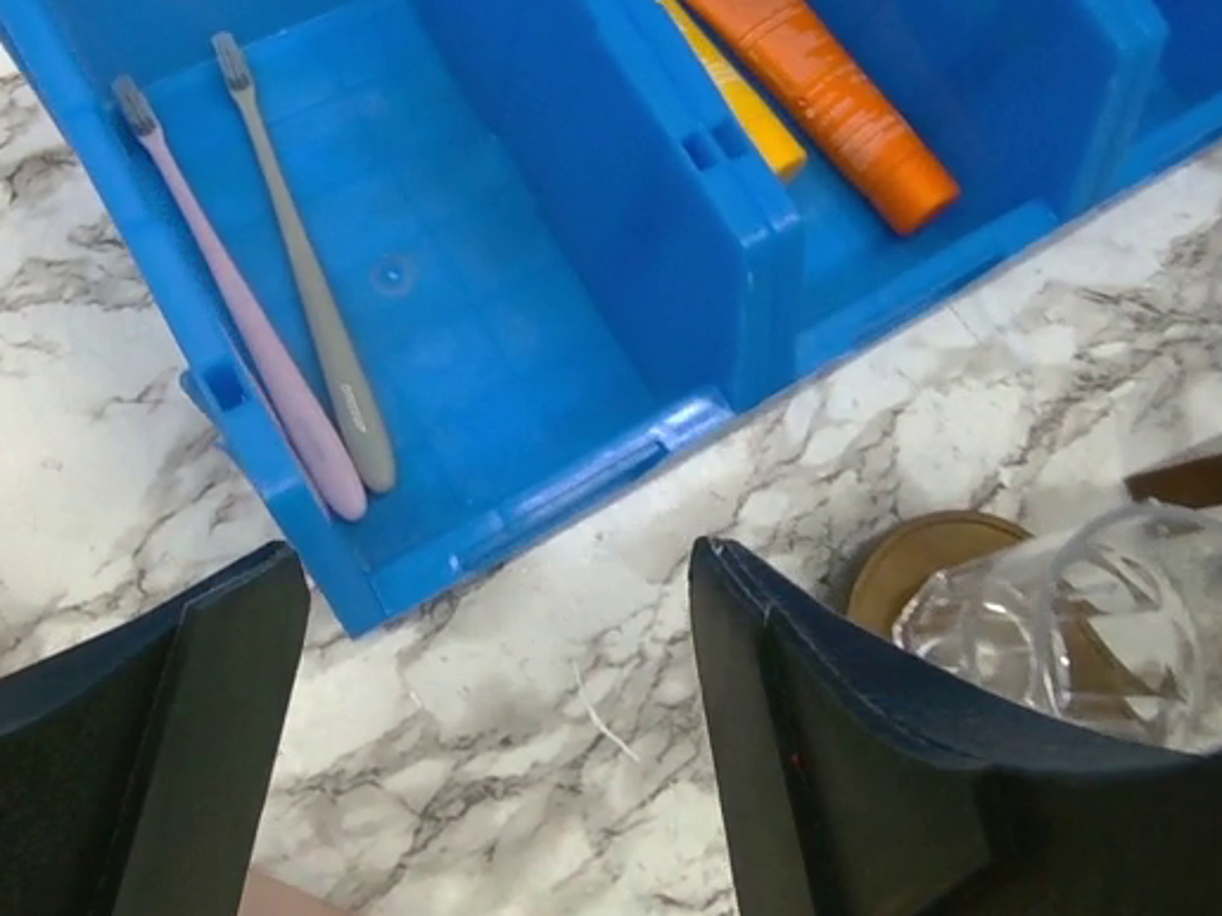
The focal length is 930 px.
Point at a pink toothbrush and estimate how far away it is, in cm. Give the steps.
Pixel: (236, 302)
Opposite edges: (136, 87), (355, 519)
Span in pixels = sqrt((355 - 136)^2 + (519 - 87)^2) = 484 px
Real span ≈ 17.9 cm
Distance = focal length * real span / span in pixels = 930 * 17.9 / 484 = 34.4 cm
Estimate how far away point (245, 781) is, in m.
0.119
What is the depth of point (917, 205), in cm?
36.4
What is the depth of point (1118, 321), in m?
0.400
